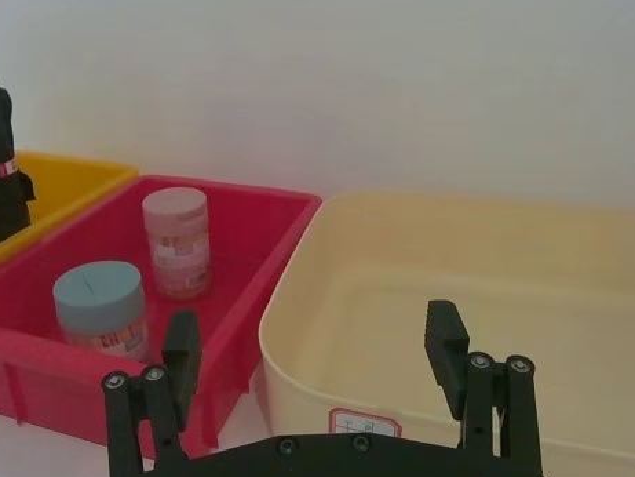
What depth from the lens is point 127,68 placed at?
528 mm

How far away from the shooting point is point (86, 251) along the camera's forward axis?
42.3 cm

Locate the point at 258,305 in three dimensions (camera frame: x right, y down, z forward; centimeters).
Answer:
(-3.6, 4.0, 32.9)

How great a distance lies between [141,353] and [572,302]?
334 millimetres

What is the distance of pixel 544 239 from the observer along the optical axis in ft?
1.466

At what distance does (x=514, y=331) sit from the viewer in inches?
16.36

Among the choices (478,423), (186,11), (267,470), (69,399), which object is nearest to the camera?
(267,470)

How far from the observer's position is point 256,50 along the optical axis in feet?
1.595

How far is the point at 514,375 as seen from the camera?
14.5 cm

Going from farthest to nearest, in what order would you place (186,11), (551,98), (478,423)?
(186,11)
(551,98)
(478,423)

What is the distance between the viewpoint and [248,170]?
546 millimetres

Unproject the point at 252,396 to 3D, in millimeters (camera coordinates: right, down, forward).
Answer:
(-42, 100, 350)

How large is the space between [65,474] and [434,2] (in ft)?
1.375

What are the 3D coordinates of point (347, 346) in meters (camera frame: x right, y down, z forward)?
(0.022, 0.078, 0.400)

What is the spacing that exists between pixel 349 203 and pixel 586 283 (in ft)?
0.667

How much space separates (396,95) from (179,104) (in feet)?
0.706

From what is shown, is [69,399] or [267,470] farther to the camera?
[69,399]

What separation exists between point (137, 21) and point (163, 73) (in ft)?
0.178

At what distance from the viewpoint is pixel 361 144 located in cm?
50.3

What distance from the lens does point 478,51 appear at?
0.441m

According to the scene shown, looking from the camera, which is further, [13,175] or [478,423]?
[13,175]

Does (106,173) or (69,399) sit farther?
(106,173)

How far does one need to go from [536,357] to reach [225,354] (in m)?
0.227
